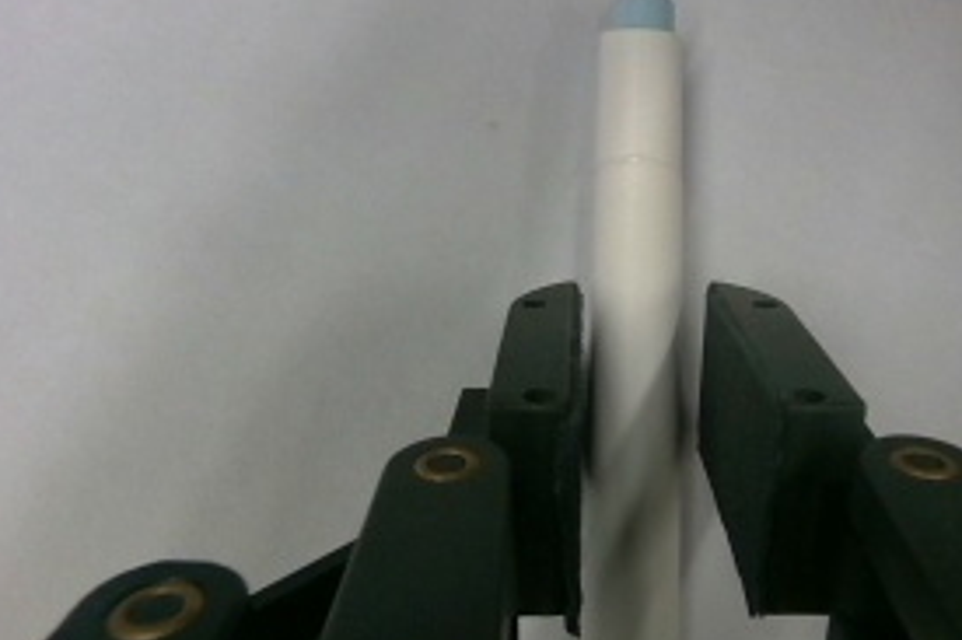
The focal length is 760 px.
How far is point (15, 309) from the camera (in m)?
0.11
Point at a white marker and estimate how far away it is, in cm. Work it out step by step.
Position in the image: (631, 575)
Edges: (596, 395), (676, 395)
Size in pixels = 676 - 596 = 80 px
Real size: about 1.0 cm
Depth = focal length * real size / size in pixels = 760 * 1.0 / 80 = 9.5 cm
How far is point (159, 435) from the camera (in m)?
0.11
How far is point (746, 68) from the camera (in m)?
0.12
